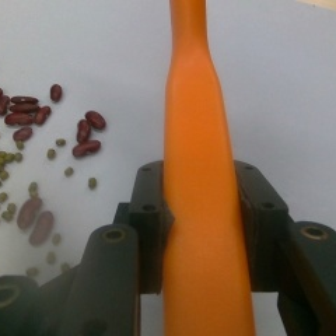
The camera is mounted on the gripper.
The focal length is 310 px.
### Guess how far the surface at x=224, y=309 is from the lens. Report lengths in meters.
0.067

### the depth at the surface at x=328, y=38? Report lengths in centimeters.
25.1

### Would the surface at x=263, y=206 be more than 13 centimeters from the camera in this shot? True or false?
false

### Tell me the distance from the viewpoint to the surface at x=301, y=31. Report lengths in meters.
0.254

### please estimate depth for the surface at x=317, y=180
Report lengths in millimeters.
175

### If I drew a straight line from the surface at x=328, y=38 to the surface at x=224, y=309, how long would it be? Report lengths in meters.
0.261

